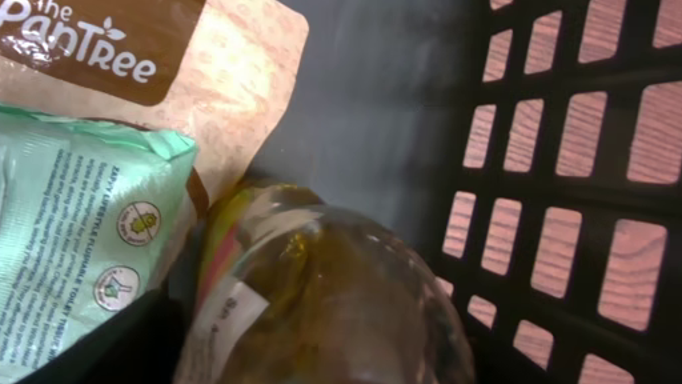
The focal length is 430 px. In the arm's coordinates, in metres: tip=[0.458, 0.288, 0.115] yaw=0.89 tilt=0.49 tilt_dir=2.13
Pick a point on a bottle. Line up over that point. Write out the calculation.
Bottle: pixel (328, 322)
Spot straight below the gripper: (293, 313)
Offset right in the image ≈ 0.001 m
Offset up in the image ≈ 0.006 m (measured parallel to the ground, though from here the point appears below the landing spot)
Image right, in the arm's axes = (cos(yaw), sin(yaw)) = (cos(0.89), sin(0.89)) = (0.629, 0.777)
Image up, in the arm's axes = (-sin(yaw), cos(yaw)) = (-0.777, 0.629)
Move = offset right × image right + offset up × image up = 0.001 × (0.629, 0.777) + 0.006 × (-0.777, 0.629) = (-0.004, 0.005) m
Target = tip + move = (0.458, 0.288) + (-0.004, 0.005) = (0.454, 0.293) m
Length of the move = √((-0.004)² + 0.005²) = 0.006 m
Lined up to begin with (within 0.02 m)? 0.006 < 0.02, so yes
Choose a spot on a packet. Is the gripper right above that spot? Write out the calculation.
Packet: pixel (32, 211)
Spot straight below the gripper: (293, 313)
Offset right in the image ≈ -0.066 m
Offset up in the image ≈ 0.019 m
Image right, in the arm's axes = (cos(yaw), sin(yaw)) = (cos(0.89), sin(0.89)) = (0.629, 0.777)
Image up, in the arm's axes = (-sin(yaw), cos(yaw)) = (-0.777, 0.629)
Move = offset right × image right + offset up × image up = -0.066 × (0.629, 0.777) + 0.019 × (-0.777, 0.629) = (-0.056, -0.039) m
Target = tip + move = (0.458, 0.288) + (-0.056, -0.039) = (0.402, 0.249) m
Length of the move = √((-0.056)² + (-0.039)²) = 0.068 m
Lined up (within 0.02 m)? 0.068 ≥ 0.02, so no
